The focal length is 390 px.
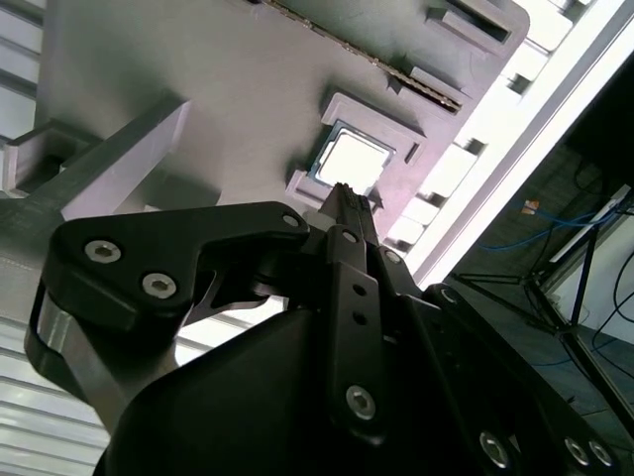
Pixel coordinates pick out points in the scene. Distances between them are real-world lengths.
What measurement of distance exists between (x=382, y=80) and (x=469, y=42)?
4.4cm

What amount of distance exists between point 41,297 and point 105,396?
2.7cm

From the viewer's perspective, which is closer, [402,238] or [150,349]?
[150,349]

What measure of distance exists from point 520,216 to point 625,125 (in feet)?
1.177

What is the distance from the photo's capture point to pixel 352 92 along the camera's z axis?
209mm

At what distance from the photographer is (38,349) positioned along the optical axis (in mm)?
81

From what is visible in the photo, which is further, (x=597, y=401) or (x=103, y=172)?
(x=597, y=401)

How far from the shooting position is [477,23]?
17.6cm

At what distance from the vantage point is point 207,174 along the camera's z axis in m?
0.235

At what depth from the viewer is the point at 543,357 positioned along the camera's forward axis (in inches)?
62.64

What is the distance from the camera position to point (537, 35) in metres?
0.201

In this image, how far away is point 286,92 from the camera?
8.26 inches

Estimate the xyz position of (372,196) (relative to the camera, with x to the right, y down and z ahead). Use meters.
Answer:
(0.034, -0.023, 0.237)

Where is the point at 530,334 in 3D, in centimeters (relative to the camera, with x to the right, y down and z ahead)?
(83.4, 38.5, 151.3)

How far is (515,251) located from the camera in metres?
1.309

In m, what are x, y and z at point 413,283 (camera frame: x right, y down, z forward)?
(0.030, 0.015, 0.122)

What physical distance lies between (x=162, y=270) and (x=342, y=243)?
0.182ft

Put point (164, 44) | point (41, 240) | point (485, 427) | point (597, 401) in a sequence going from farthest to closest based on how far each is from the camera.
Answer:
1. point (597, 401)
2. point (164, 44)
3. point (41, 240)
4. point (485, 427)

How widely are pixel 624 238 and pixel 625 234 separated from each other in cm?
1.5

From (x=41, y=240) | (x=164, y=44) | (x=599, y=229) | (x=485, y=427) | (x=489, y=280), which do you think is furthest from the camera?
(x=489, y=280)

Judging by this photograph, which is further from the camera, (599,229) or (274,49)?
(599,229)

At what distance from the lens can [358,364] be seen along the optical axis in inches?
2.82

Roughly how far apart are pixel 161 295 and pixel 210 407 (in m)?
0.023
